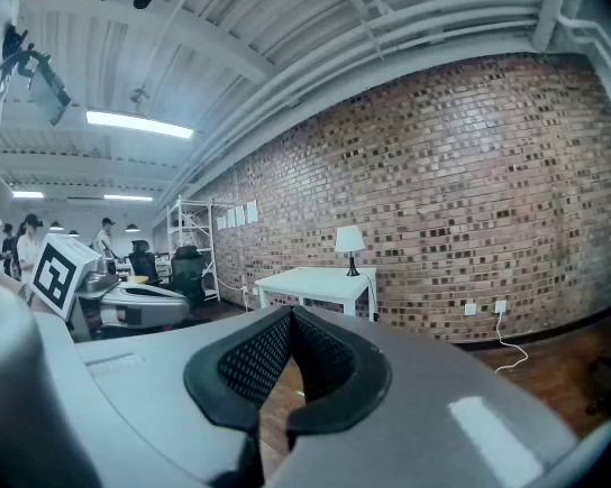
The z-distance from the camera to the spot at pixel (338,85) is 1.33m.
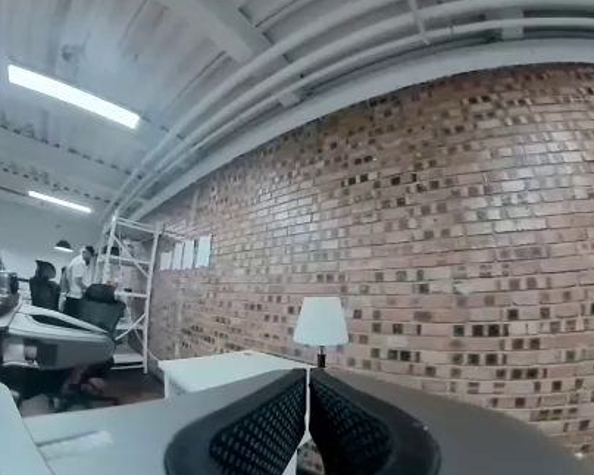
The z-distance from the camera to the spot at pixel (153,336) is 2.32m.
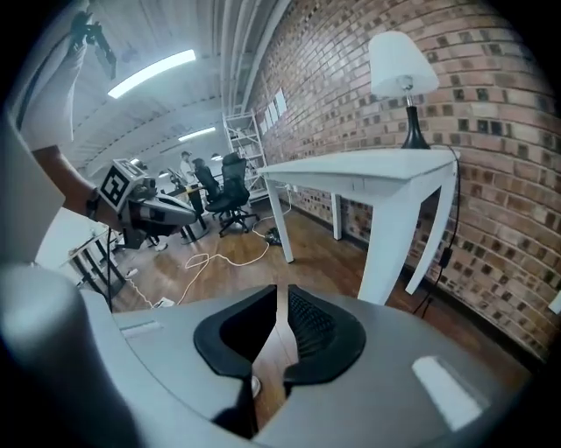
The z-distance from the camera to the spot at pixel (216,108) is 3.08m.
